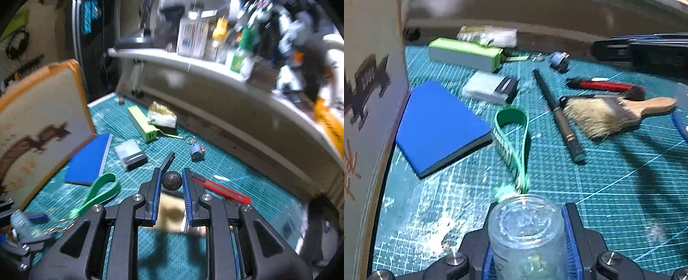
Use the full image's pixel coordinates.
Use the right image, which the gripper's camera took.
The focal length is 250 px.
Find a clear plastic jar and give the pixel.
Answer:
(531, 261)

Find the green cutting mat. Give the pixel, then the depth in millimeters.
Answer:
(616, 200), 183 millimeters

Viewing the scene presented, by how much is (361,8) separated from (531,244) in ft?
0.516

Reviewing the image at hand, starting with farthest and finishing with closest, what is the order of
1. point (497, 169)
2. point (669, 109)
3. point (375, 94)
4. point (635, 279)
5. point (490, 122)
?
point (669, 109), point (490, 122), point (497, 169), point (375, 94), point (635, 279)

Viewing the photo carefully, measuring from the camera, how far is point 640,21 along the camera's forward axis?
39.0 cm

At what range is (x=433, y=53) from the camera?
0.310 m

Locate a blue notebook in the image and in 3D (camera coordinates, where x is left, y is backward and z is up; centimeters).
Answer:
(441,127), at (6.5, -21.3, 1.1)

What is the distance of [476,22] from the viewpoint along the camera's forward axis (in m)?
0.388

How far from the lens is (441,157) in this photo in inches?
7.50

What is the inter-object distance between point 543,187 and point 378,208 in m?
0.125

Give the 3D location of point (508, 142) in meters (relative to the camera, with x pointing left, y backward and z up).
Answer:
(0.006, -0.204, -0.002)

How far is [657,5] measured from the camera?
295 millimetres

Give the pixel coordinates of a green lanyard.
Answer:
(513, 135)

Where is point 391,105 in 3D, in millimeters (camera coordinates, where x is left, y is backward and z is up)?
(104, -191, 29)

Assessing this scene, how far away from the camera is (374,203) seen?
0.148m

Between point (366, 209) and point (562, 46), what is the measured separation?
35.7 cm

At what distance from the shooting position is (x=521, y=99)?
10.57 inches

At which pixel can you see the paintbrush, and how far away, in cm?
[616, 115], 24.5 cm

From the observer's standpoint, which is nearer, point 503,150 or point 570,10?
point 503,150

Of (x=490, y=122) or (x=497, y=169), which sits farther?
(x=490, y=122)

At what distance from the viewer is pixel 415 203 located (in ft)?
0.541

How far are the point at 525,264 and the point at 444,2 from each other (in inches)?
16.50
